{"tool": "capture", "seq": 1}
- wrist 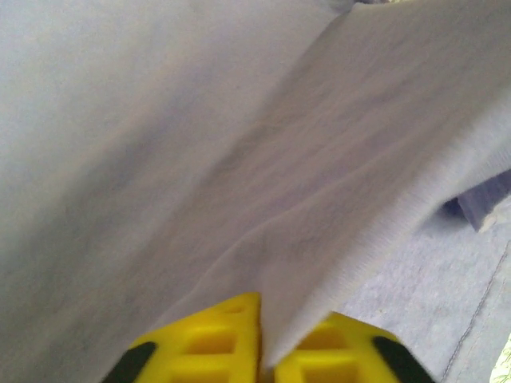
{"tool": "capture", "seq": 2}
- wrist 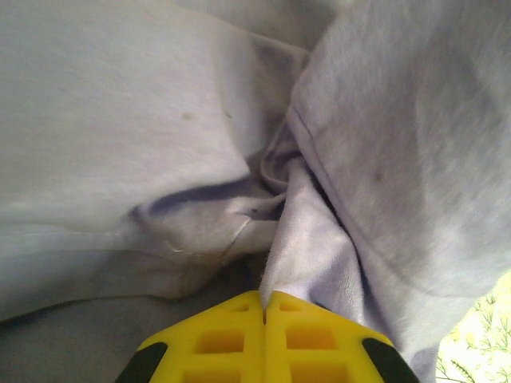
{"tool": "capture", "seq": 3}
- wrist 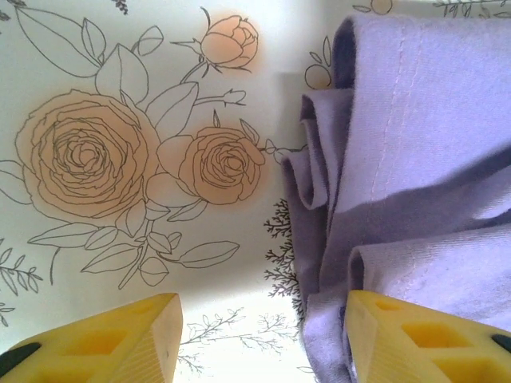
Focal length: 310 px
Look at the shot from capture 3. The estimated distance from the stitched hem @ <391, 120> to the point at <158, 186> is eight centimetres.
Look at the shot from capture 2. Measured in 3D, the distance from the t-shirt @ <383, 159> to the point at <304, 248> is four centimetres.
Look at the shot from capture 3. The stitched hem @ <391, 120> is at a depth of nine centimetres.
